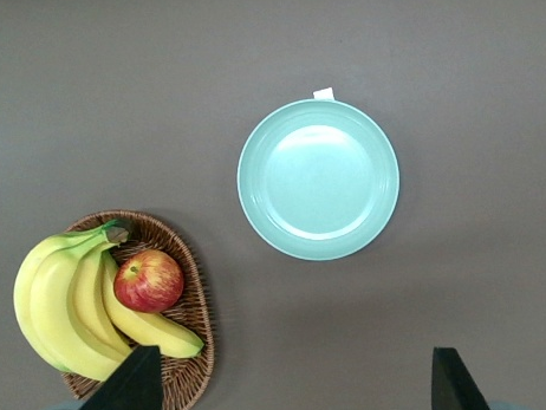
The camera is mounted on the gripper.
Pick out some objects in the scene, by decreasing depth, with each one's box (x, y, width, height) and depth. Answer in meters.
turquoise plate: [238, 99, 161, 161], 0.577 m
yellow banana: [103, 252, 100, 106], 0.558 m
red apple: [113, 249, 71, 64], 0.531 m
yellow banana: [70, 249, 61, 105], 0.522 m
yellow banana: [30, 228, 96, 152], 0.498 m
yellow banana: [13, 223, 97, 148], 0.497 m

